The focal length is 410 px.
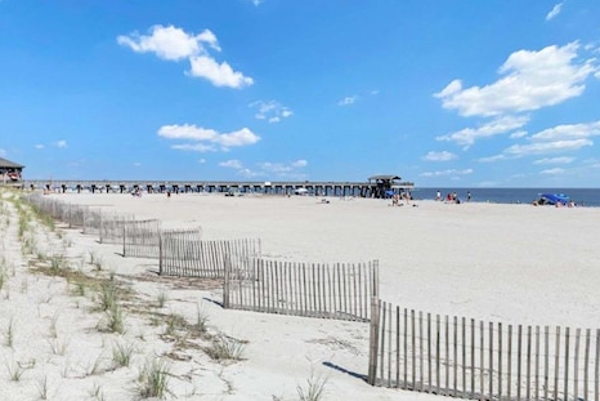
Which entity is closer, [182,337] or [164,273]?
[182,337]

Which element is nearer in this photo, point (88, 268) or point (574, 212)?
point (88, 268)

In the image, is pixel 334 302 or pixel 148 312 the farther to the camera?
pixel 334 302

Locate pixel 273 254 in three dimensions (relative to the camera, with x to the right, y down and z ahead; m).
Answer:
(-1.00, 1.99, 15.12)

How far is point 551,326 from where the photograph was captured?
8112mm

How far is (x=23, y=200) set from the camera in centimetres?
2442

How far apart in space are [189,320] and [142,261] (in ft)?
21.5

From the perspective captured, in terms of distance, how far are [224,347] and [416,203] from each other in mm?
55730

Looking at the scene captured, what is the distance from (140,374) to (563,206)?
54.3 meters

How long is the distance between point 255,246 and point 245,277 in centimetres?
591

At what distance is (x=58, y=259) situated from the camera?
959cm

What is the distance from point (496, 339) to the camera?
7696 millimetres

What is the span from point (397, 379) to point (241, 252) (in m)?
9.62

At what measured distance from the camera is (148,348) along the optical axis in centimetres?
536

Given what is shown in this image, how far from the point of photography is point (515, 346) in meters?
7.38

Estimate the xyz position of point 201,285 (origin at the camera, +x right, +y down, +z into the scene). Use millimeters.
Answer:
(-2475, 2118, 10207)

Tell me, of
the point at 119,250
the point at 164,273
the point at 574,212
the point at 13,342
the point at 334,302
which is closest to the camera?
the point at 13,342

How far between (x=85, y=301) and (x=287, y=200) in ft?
200

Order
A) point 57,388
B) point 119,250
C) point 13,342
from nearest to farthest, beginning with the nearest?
point 57,388
point 13,342
point 119,250

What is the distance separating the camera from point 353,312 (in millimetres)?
8405

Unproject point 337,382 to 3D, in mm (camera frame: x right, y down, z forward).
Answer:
(470, 2308, 5324)

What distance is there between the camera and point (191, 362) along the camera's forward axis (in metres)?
5.20

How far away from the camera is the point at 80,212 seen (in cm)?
2017
